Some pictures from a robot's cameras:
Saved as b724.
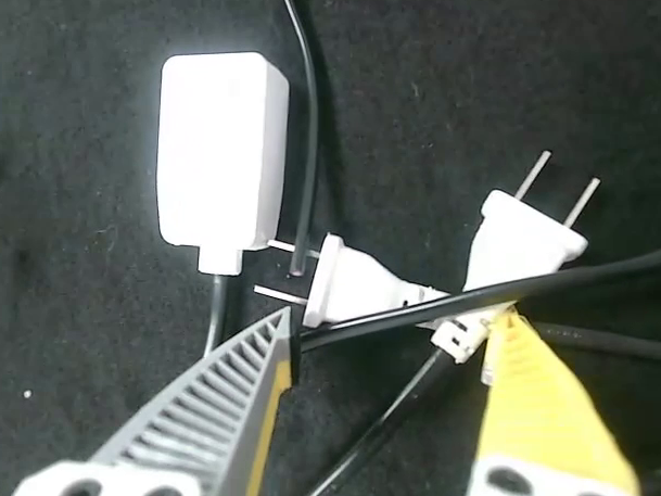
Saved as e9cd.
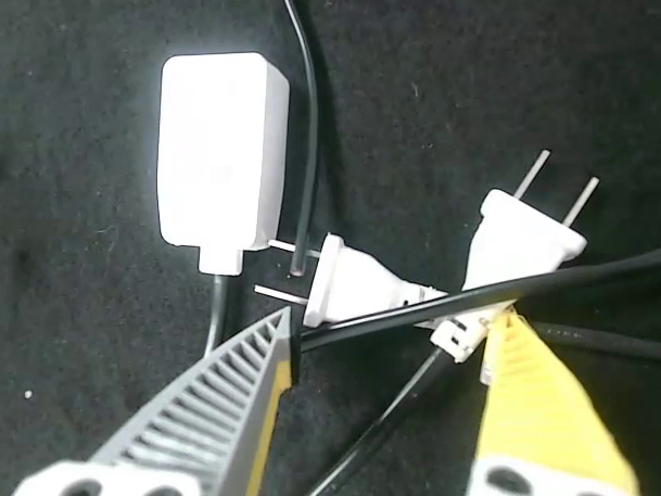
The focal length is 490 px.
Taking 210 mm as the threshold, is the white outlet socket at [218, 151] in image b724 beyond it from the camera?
No.
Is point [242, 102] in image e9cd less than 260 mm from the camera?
Yes.
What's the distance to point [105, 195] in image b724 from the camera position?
Looking through the camera, point [105, 195] in image b724 is about 155 mm away.
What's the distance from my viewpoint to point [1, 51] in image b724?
The estimated depth of point [1, 51] in image b724 from the camera is 167 mm.
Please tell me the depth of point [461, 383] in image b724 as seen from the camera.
The z-distance from the camera to point [461, 383] in image b724 is 128 mm.
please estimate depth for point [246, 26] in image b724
Along the camera's viewing axis, point [246, 26] in image b724 is 146 mm out.
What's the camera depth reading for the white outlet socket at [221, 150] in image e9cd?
Relative to the camera, the white outlet socket at [221, 150] in image e9cd sits at a depth of 125 mm.
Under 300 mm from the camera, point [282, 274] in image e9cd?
Yes.
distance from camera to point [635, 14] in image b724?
Point [635, 14] in image b724 is at a depth of 122 mm.
